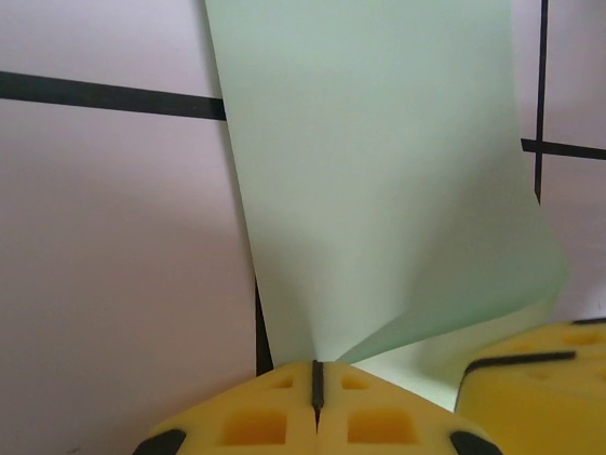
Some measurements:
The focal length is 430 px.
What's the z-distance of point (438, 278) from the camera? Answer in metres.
0.115 m
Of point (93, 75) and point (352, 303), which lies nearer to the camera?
Point (93, 75)
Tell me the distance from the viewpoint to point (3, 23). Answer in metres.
0.063 m
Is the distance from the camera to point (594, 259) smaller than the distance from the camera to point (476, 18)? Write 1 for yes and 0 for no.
0
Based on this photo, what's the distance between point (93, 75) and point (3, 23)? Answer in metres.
0.013 m
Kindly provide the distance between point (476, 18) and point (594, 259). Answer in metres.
0.106 m
